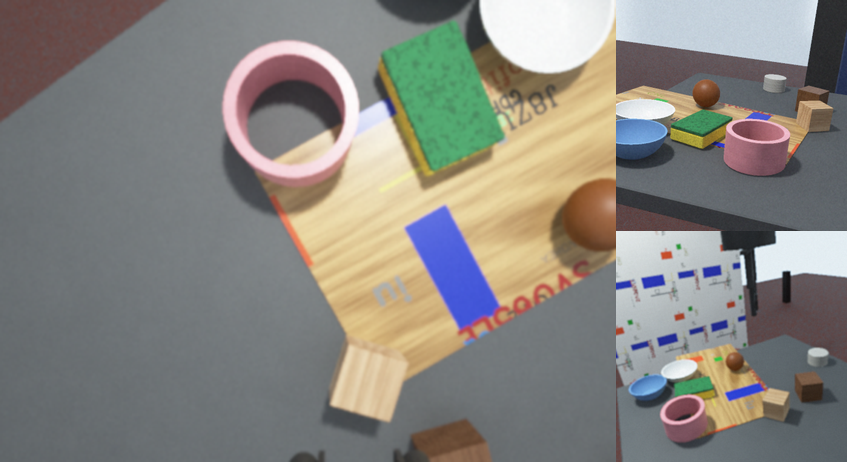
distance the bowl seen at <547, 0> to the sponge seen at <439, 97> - 0.128 m
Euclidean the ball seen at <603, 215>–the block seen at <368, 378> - 0.206 m
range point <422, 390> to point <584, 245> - 0.172 m
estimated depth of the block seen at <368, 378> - 0.327 m
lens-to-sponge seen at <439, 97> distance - 0.354 m
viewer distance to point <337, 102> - 0.377 m
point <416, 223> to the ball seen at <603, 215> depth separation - 0.057 m
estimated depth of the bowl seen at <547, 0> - 0.378 m
